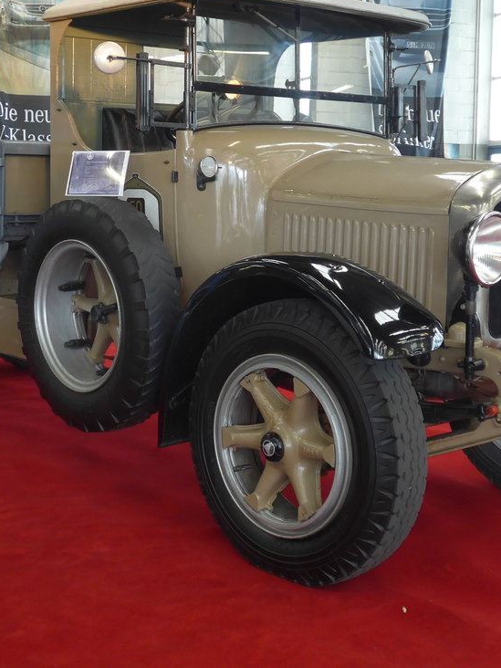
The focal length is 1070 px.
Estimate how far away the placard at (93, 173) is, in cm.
480.3
